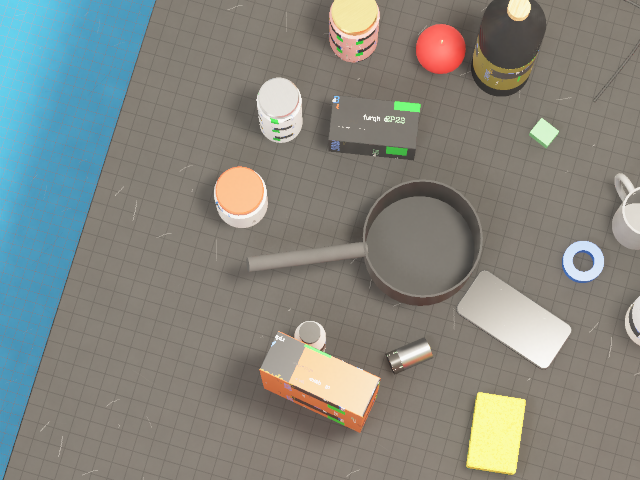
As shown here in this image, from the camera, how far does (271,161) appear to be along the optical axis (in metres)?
3.109

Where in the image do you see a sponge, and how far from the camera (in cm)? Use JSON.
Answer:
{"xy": [495, 433], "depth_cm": 299.8}

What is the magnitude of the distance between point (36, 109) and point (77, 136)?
3.54 inches

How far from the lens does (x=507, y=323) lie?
10.027ft

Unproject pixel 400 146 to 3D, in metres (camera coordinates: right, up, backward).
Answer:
(0.116, 0.134, -3.036)

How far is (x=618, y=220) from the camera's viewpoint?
3023mm

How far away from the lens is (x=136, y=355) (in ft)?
10.031

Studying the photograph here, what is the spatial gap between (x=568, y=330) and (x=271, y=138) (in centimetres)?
51.4

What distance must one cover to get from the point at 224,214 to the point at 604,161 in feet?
1.860

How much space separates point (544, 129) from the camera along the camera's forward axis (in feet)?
10.165

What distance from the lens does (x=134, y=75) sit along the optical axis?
3.134 meters

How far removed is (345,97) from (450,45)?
0.567 ft

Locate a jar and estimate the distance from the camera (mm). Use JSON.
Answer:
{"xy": [354, 29], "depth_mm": 2990}

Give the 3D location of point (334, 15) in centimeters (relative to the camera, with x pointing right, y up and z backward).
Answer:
(2.1, 31.8, -299.4)

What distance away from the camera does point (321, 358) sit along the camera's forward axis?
2832 millimetres

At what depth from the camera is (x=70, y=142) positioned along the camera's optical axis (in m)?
3.791
